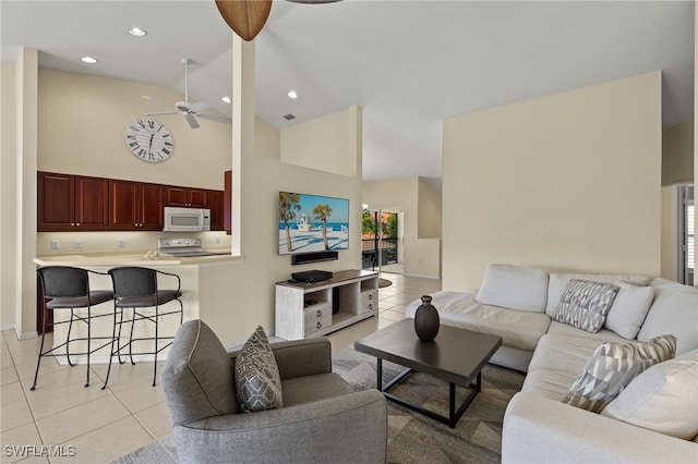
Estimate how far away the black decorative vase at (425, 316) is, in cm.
225.6
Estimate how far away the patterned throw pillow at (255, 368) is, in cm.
123.3
